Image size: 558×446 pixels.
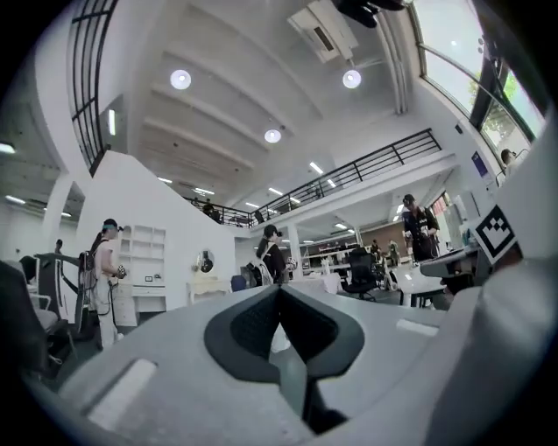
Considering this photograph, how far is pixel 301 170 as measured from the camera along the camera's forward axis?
670.9 centimetres

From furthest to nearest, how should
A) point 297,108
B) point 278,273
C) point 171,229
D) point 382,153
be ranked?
point 297,108 > point 382,153 > point 171,229 > point 278,273

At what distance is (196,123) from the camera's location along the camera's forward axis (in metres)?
3.923

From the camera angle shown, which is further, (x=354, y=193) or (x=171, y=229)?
(x=354, y=193)

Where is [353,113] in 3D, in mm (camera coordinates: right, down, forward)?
(2774, -4064, 3664)

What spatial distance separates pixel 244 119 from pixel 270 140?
5.540 feet

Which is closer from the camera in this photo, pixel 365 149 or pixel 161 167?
pixel 365 149

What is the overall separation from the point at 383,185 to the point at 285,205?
11.995 feet

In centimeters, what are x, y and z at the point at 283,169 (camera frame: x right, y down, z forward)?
(20.3, -248.0, 582.6)

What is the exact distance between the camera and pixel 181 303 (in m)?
2.348

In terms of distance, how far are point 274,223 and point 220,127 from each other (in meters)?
4.565

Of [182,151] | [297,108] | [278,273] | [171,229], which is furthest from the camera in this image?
[182,151]

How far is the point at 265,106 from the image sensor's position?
3.749 metres

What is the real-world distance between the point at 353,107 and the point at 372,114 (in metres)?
0.828

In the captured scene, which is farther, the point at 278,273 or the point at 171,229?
the point at 171,229

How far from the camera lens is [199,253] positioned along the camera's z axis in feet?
9.913

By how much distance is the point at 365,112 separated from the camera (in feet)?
11.100

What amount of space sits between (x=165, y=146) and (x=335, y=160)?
7.080m

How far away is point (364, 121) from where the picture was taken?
3.455m

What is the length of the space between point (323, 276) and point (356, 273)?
0.970 metres

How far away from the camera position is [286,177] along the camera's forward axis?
7215 mm

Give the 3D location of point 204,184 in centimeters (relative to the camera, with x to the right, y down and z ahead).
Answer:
(-463.2, -241.9, 742.7)

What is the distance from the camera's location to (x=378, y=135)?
3158 mm
